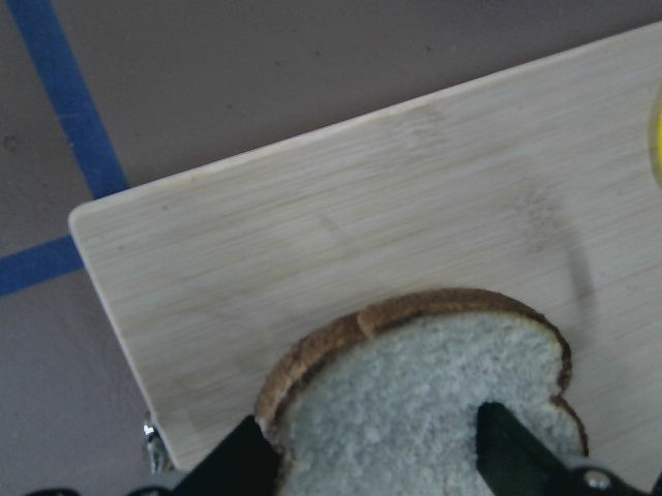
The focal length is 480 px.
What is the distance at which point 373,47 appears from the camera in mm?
138

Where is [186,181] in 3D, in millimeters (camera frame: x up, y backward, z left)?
(17, -123, 38)

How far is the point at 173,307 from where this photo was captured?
127mm

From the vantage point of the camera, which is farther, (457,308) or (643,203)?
(643,203)

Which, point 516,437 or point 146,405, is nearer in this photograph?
point 516,437

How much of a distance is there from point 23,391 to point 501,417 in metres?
0.132

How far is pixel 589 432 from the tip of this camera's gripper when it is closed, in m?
0.075

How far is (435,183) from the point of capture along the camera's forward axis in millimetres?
136

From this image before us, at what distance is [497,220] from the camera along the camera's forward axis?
14.2cm

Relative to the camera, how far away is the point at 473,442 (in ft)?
0.430

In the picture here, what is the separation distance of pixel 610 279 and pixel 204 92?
0.448 feet

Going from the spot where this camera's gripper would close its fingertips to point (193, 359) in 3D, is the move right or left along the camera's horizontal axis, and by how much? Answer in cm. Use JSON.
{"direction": "left", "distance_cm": 4.9}

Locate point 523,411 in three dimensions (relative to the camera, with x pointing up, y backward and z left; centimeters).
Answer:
(-4.7, -13.7, -5.4)

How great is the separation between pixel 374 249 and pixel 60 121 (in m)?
0.090

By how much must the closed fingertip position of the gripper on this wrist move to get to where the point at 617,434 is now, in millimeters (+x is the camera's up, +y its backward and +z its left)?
(-7, -5, -86)

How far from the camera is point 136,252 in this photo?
0.123 m

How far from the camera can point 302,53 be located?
134 mm

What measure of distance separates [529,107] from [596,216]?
0.041m

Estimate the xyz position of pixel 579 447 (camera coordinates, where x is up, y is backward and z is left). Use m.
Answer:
(-0.061, -0.145, -0.075)

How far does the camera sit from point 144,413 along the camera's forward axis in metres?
0.144

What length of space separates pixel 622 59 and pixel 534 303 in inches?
3.03

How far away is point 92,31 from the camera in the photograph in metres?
0.123

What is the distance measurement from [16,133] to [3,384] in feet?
0.229
